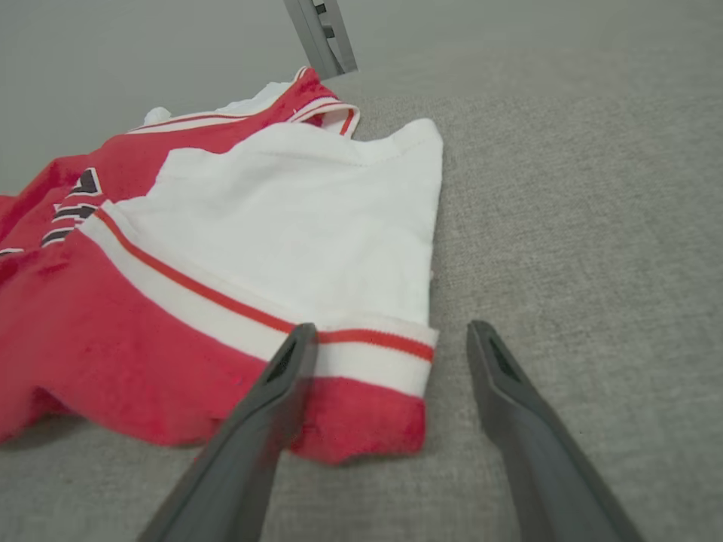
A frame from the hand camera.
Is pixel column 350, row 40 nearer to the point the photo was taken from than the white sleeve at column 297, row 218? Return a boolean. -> False
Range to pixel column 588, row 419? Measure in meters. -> 0.080 m.
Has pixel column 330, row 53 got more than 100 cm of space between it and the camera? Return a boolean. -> False
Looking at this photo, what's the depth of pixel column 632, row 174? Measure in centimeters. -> 12.2 cm.
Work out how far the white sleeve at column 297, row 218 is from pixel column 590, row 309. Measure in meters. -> 0.101 m.
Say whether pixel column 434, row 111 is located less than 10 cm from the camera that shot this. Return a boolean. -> False
